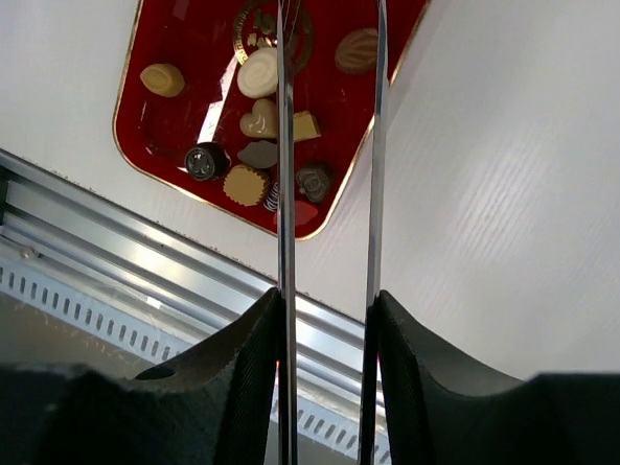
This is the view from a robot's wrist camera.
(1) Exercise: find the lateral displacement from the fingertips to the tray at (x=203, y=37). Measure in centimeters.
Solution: left by 8.8 cm
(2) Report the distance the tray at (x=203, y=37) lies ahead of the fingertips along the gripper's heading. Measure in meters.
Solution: 0.204 m
